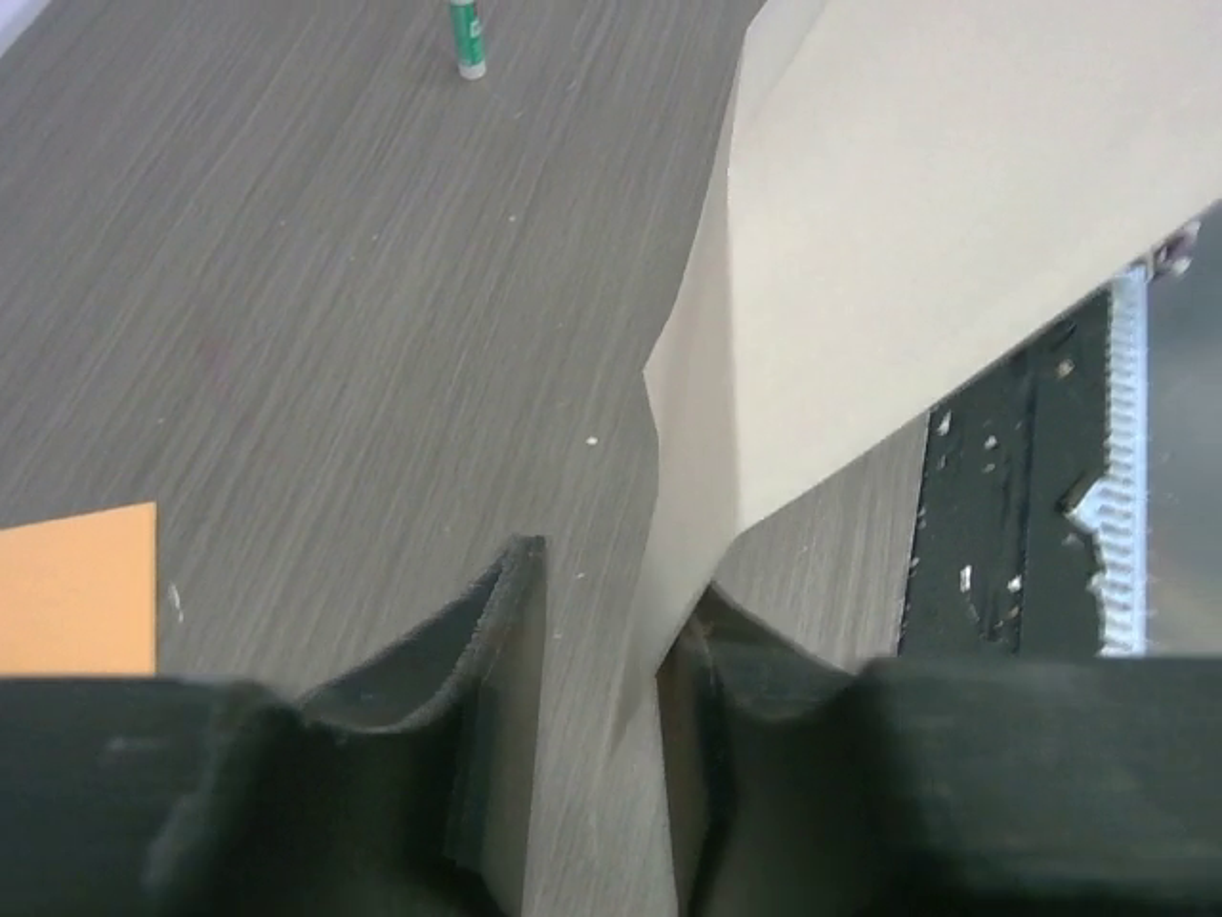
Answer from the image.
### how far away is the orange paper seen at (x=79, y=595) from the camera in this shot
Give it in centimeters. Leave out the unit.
39.2

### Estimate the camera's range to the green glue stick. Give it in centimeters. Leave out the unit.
51.9

